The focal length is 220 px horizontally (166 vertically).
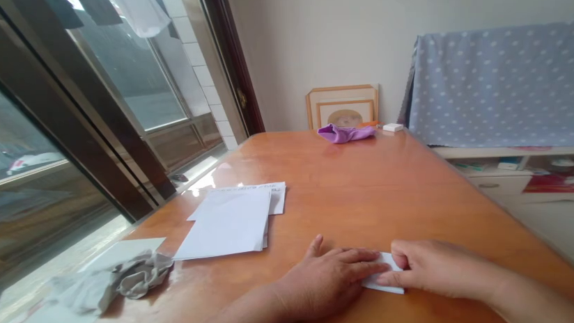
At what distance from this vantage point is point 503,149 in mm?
1237

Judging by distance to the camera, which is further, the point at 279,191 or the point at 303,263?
the point at 279,191

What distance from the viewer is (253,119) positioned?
145.7cm

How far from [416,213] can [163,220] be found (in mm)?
578

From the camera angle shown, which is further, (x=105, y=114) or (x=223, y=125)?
(x=223, y=125)

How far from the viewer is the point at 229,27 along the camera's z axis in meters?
1.210

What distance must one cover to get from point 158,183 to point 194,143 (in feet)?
10.162

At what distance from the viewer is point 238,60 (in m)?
1.309

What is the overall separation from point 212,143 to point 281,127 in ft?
7.804

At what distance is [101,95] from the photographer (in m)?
0.633

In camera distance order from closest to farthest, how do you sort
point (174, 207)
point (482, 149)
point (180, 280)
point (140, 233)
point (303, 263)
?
point (303, 263)
point (180, 280)
point (140, 233)
point (174, 207)
point (482, 149)

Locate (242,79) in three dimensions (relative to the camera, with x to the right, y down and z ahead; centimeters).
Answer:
(-23.4, -60.0, 133.4)

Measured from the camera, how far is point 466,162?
1.337 metres

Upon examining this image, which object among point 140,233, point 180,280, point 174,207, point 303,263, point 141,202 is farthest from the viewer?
point 141,202

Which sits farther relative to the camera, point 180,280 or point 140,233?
point 140,233

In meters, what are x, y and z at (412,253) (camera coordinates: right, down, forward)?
(0.164, 0.160, 0.260)

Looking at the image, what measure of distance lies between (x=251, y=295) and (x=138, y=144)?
657 mm

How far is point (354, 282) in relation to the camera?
26.5cm

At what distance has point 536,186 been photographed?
136.3cm

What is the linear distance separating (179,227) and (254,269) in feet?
0.809

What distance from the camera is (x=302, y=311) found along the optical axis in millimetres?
232

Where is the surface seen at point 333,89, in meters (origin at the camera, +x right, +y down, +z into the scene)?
(0.311, -0.622, 1.469)

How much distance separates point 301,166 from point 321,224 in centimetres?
36.4
